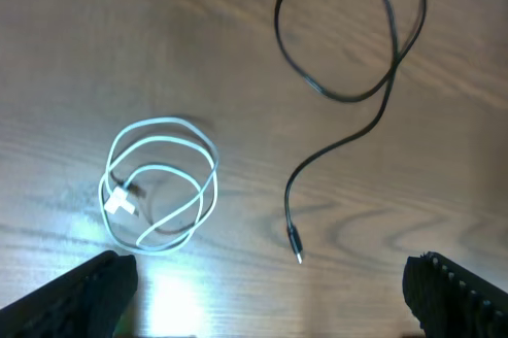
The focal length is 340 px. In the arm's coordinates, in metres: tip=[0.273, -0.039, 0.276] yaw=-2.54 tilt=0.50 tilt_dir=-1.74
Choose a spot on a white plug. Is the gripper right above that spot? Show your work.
White plug: at (117, 202)
Going straight down, the gripper lands at: (177, 156)
Error right in the image: about -0.061 m
Error up in the image: about -0.045 m
Image right, in the arm's axes = (cos(yaw), sin(yaw)) = (cos(-2.54), sin(-2.54)) = (-0.824, -0.566)
Image up, in the arm's axes = (-sin(yaw), cos(yaw)) = (0.566, -0.824)
Move = error right * image right + error up * image up = -0.061 * (-0.824, -0.566) + (-0.045) * (0.566, -0.824) = (0.025, 0.072) m
New position = tip + move = (0.273, -0.039) + (0.025, 0.072) = (0.298, 0.033) m
Length of the move = sqrt(0.025^2 + 0.072^2) = 0.076 m
Lined up (within 0.02 m)? 0.076 >= 0.02, so no
